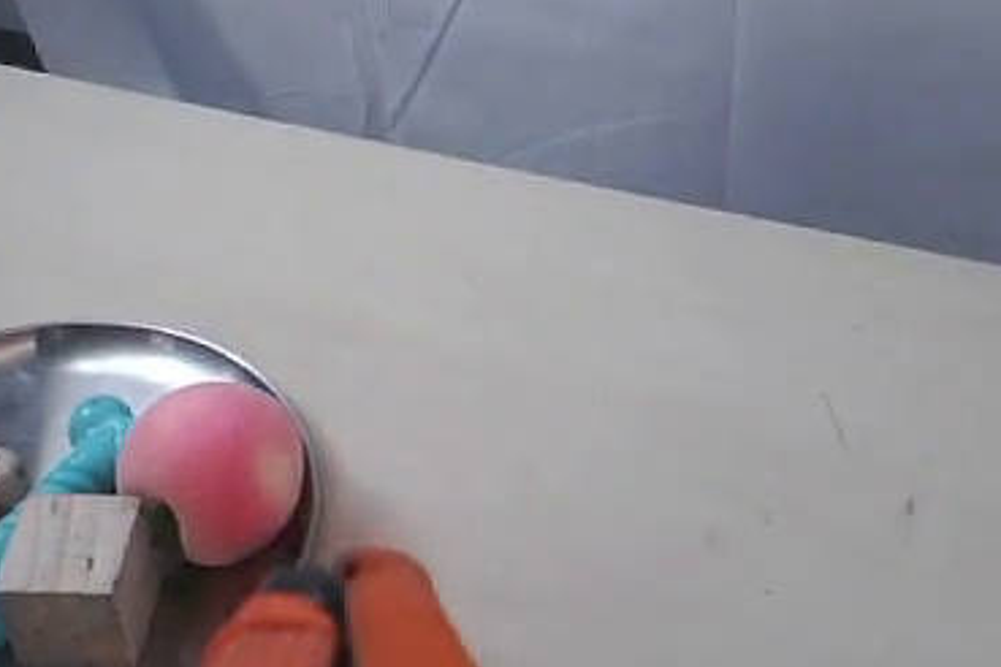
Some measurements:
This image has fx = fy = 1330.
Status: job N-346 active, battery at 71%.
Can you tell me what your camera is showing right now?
A shiny metal dish at the lower left of a pale tabletop holds a pink peach-like object, a wooden block and a twisted teal item, with orange gripper parts at the bottom edge and grey-blue fabric behind.
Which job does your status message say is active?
The active job is N-346.
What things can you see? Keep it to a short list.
Metal dish, pink peach-like object, wooden block, twisted teal item, orange gripper, pale tabletop, grey-blue fabric
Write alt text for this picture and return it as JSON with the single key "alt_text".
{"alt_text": "A metal dish holding a pink round object, a wooden block and a twisted teal item on a pale table, with an orange gripper at the bottom edge."}
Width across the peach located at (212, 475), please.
Approximately 74 mm.
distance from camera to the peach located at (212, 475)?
Approximately 535 mm.
